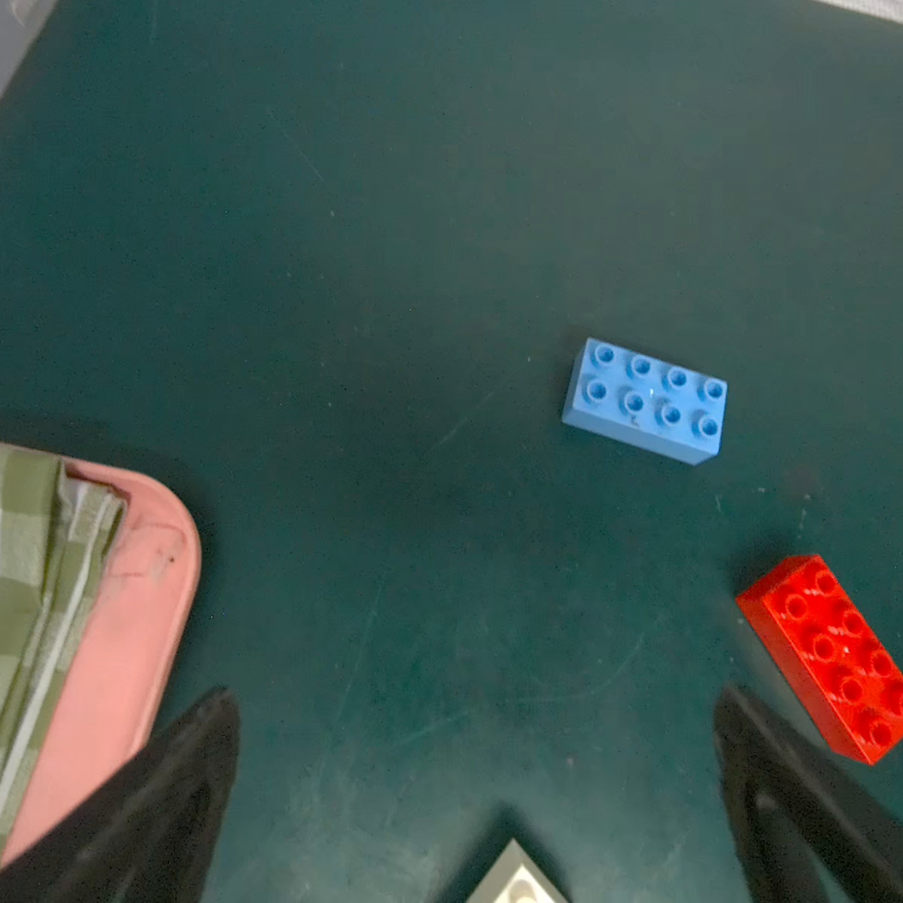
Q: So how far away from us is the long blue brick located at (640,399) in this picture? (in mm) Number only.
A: 208
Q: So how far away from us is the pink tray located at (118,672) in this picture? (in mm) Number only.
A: 177
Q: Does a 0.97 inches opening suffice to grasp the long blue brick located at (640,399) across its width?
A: No
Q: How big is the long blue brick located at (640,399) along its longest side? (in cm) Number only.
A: 6.4
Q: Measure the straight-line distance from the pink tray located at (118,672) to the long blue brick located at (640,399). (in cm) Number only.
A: 21.6
